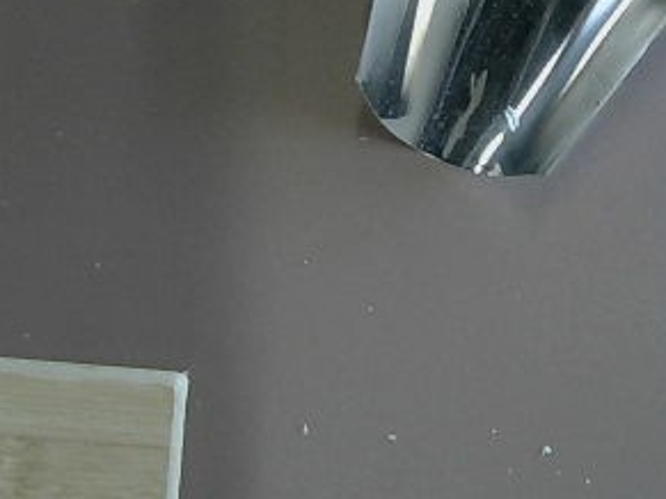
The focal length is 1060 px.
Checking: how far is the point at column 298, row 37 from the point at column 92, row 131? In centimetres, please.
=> 7 cm.
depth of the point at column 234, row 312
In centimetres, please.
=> 36 cm.
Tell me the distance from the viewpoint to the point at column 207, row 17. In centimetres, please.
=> 34 cm.
